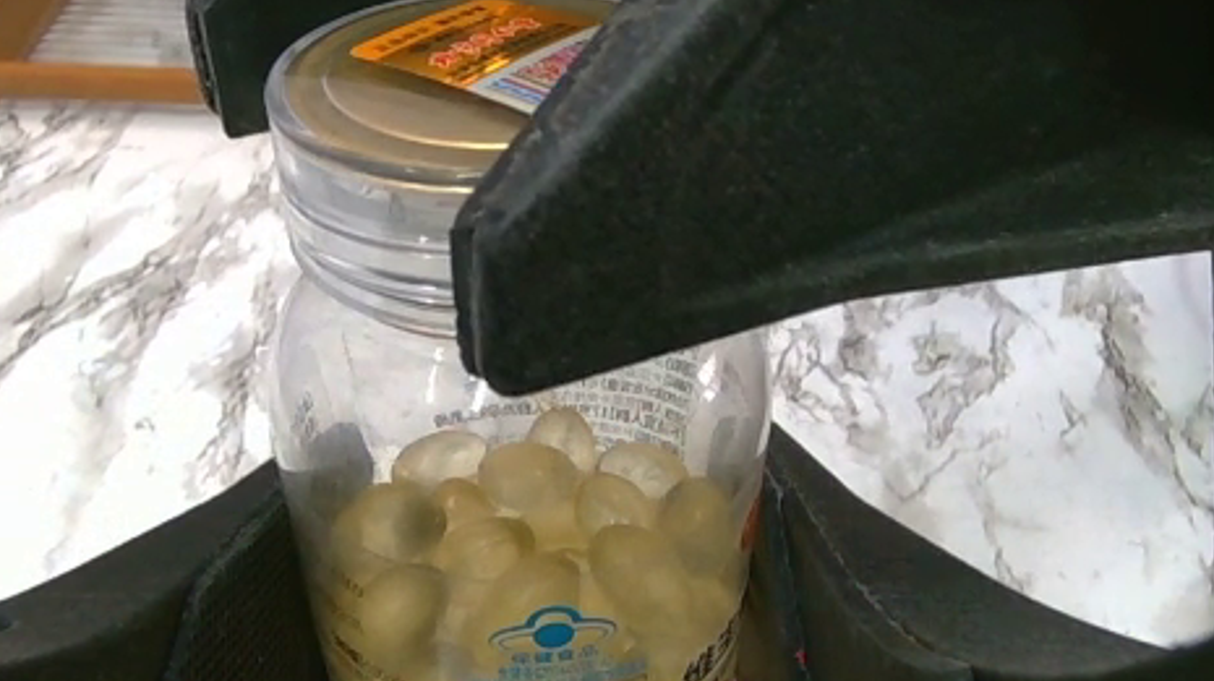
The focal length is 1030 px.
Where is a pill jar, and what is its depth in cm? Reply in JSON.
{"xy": [526, 559], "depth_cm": 8.6}
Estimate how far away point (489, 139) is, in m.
0.072
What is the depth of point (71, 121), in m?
0.560
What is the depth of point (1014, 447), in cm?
42.8
